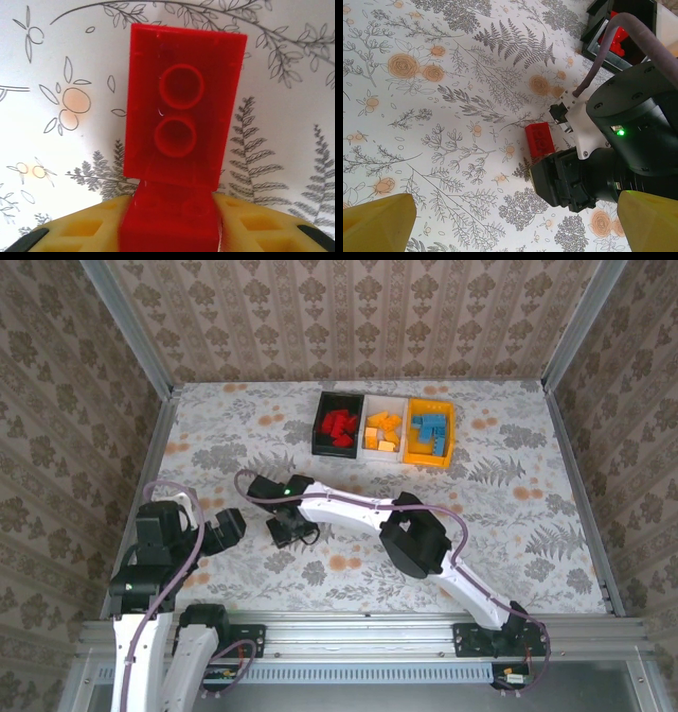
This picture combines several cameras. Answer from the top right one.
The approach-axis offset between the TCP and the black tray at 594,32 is 36.1 cm.
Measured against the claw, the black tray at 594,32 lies right.
